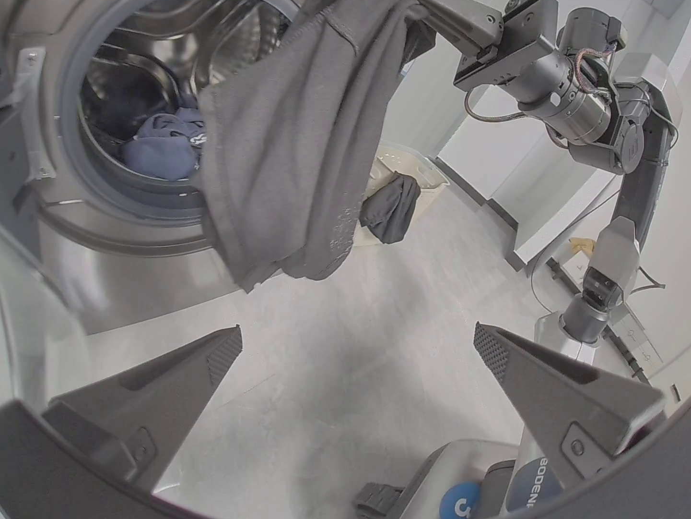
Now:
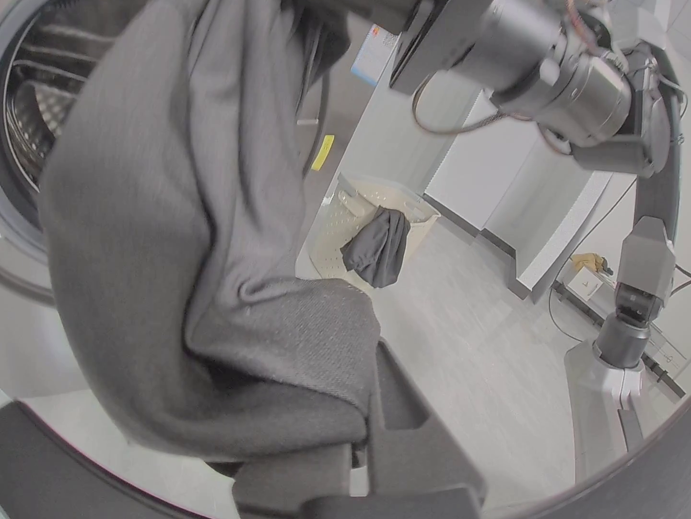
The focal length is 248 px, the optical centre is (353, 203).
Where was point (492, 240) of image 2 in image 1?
[497, 210]
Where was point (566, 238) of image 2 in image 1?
[566, 221]
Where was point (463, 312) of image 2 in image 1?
[460, 274]
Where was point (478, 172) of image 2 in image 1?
[492, 143]
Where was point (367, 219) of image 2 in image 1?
[383, 182]
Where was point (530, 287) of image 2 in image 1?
[525, 261]
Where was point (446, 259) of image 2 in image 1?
[450, 224]
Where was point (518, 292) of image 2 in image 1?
[514, 264]
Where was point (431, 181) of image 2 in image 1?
[444, 147]
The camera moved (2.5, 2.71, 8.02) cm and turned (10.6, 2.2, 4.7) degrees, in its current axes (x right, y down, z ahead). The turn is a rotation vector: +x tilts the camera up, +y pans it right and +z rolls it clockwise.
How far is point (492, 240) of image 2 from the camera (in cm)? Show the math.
Match in image 1: (497, 210)
Lens distortion: too large to triangulate
Estimated depth ≈ 240.5 cm
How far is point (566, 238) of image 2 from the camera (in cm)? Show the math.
Match in image 1: (566, 221)
Lens distortion: too large to triangulate
Estimated depth ≈ 132.3 cm
